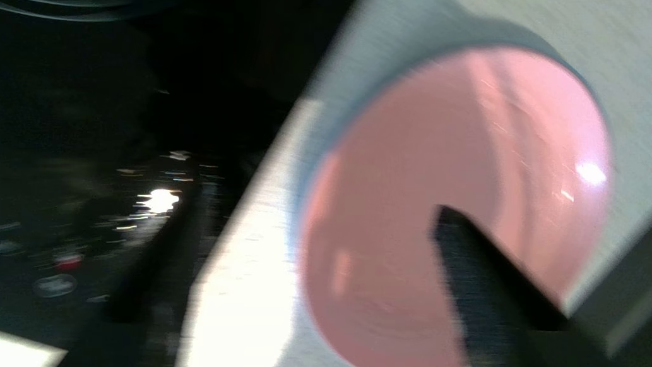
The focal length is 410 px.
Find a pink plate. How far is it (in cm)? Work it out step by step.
Pixel: (478, 139)
Opposite edges: (307, 303), (599, 112)
Size in the image = √((599 - 307)² + (303 - 112)²) = 349 px
Physical size ≈ 20.3 cm
Distance from the camera = focal length × physical size / size in the image = 410 × 20.3 / 349 = 23.8 cm
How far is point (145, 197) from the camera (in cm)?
21.4
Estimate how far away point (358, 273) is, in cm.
24.8
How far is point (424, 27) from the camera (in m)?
0.213
